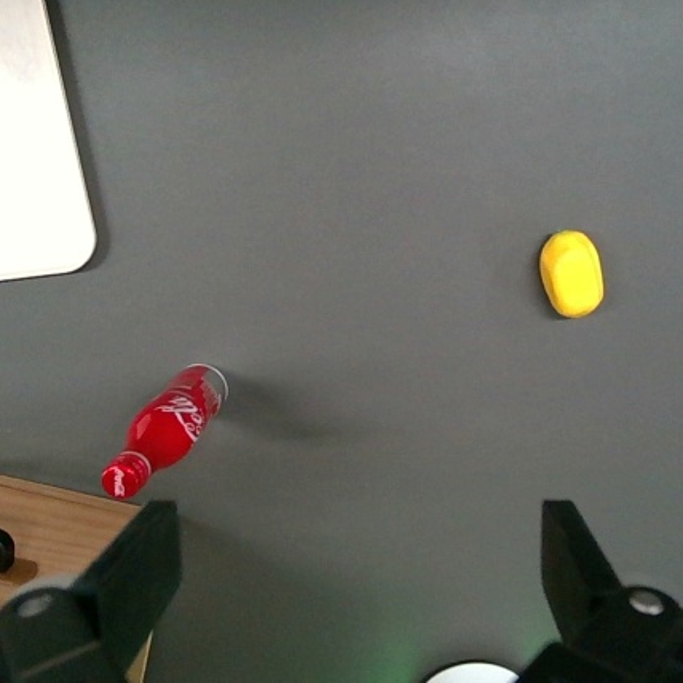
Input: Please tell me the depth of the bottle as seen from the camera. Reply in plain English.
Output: The depth is 50.0 centimetres.
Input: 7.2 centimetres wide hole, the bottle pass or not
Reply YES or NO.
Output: YES
